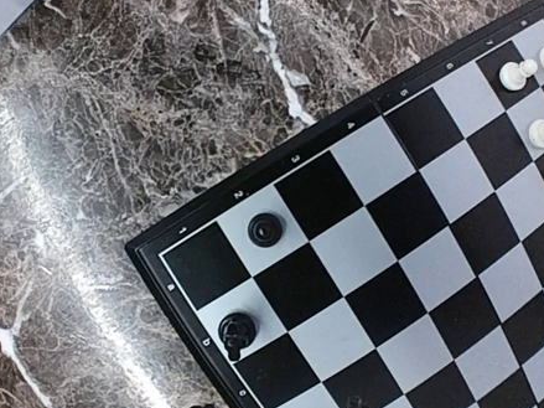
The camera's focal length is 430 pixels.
Query: distance from camera to the small black pawn at pixel (236, 329)?
Result: 19.2 cm
Query: How wide is the small black pawn at pixel (236, 329), for grasping purposes?
Result: 1.6 cm
Query: Between the small black pawn at pixel (236, 329) and the board at pixel (429, 288), what's the distance?
Result: 9.6 cm
